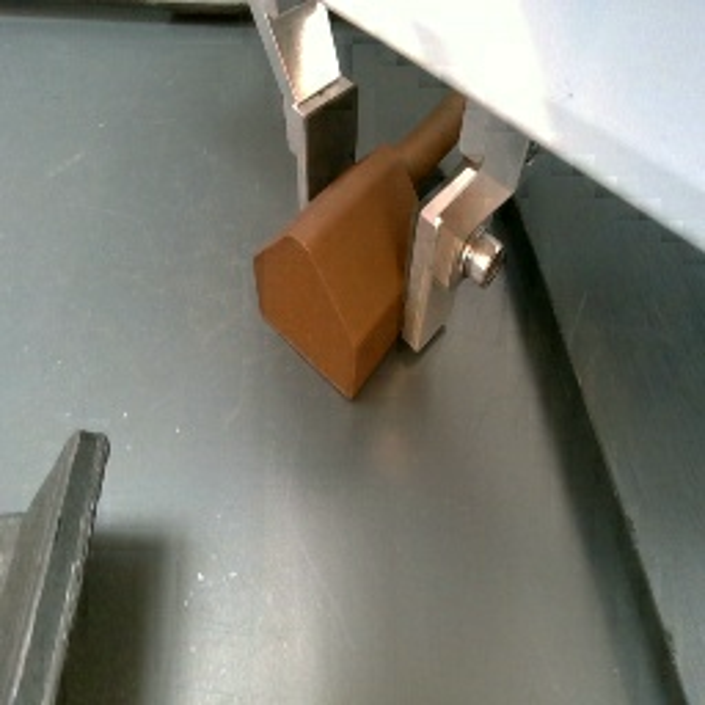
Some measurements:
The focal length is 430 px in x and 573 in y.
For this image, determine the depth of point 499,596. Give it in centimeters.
Around 10.9 centimeters
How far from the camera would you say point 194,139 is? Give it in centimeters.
Around 18.6 centimeters
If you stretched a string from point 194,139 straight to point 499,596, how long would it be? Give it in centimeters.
Around 17.4 centimeters
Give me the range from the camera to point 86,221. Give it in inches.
Around 6.3 inches
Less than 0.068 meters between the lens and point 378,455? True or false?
False
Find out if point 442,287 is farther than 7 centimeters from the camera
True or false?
True
